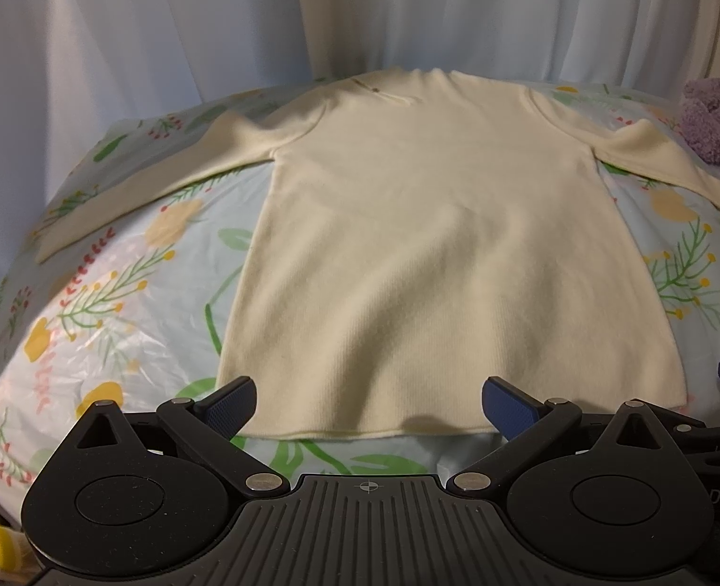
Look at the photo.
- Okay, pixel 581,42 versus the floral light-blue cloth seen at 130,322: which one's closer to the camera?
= floral light-blue cloth seen at 130,322
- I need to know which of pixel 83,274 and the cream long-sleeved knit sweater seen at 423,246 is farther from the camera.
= pixel 83,274
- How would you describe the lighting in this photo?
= Dim and uneven, brighter at left
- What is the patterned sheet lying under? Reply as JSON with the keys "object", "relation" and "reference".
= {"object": "patterned sheet", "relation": "under", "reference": "cream sweater"}
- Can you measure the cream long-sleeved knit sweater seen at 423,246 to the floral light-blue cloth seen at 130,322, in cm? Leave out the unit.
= 27.7
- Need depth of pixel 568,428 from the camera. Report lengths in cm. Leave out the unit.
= 7.6
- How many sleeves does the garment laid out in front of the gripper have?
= The garment has two sleeves.
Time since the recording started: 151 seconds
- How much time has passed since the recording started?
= 151 seconds have passed since the recording started.
